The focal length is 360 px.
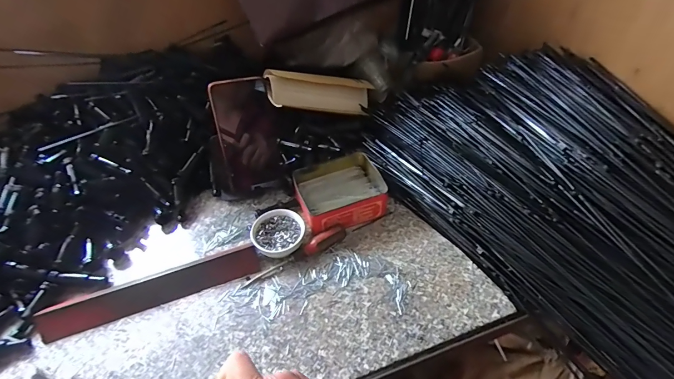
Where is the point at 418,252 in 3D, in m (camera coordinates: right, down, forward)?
(0.112, 0.086, 0.494)

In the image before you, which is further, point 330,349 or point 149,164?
point 149,164

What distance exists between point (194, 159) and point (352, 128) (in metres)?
0.276

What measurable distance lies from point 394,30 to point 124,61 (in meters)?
0.496

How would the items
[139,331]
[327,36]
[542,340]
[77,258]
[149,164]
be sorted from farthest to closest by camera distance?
[542,340]
[327,36]
[149,164]
[77,258]
[139,331]

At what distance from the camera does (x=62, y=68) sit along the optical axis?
0.629 meters

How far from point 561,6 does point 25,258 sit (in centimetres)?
89.9

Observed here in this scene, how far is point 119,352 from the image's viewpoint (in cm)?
42.5

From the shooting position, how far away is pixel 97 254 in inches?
19.78

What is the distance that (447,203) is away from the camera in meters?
0.501

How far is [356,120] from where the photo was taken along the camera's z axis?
65.0cm

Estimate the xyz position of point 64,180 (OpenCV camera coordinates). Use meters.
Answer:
(-0.416, -0.014, 0.550)

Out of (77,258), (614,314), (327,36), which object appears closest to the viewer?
(614,314)

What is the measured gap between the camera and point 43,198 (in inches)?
20.39

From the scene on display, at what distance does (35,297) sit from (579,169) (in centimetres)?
70.5

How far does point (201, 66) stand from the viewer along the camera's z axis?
1.956ft

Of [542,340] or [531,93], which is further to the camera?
[542,340]

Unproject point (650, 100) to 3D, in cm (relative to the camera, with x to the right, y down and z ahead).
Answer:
(45.6, -12.9, 52.3)

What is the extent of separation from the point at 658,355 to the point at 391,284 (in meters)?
0.262

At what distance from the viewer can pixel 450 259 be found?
0.485m

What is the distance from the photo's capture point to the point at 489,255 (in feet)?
1.525

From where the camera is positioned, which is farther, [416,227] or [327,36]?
[327,36]

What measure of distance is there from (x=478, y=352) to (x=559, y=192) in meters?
0.503
